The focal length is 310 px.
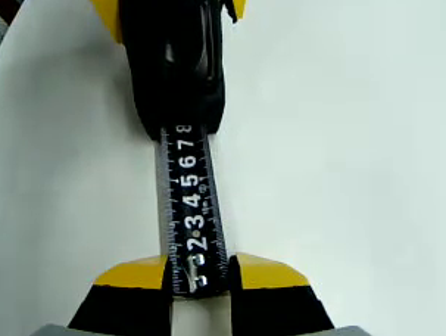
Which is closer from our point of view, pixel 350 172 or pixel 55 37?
pixel 350 172

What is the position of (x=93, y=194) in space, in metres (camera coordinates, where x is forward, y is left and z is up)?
(0.151, 0.066, -0.015)

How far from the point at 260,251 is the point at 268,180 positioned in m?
0.037

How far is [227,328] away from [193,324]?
0.014 m

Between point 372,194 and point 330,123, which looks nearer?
point 372,194

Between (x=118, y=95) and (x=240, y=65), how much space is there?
8.2 centimetres

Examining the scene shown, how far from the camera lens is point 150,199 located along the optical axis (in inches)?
5.94

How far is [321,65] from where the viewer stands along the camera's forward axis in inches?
7.88

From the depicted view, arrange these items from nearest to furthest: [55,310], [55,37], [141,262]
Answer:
[141,262]
[55,310]
[55,37]

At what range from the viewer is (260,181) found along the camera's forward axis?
158 mm

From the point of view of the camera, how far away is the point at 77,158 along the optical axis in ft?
0.526

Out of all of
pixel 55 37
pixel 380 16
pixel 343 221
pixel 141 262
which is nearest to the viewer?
pixel 141 262

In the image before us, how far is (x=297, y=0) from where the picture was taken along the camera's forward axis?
241 mm

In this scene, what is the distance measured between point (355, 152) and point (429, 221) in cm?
6.1

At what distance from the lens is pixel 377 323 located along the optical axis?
0.122m

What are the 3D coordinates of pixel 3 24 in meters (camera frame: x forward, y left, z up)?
(0.224, 0.213, 0.131)

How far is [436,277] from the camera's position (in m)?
0.130

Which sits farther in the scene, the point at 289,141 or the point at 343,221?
the point at 289,141

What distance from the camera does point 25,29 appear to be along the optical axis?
0.721ft

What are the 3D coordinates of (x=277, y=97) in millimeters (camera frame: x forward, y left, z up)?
(184, -33, 42)

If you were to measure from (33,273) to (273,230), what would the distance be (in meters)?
0.118

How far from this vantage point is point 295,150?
0.547 ft
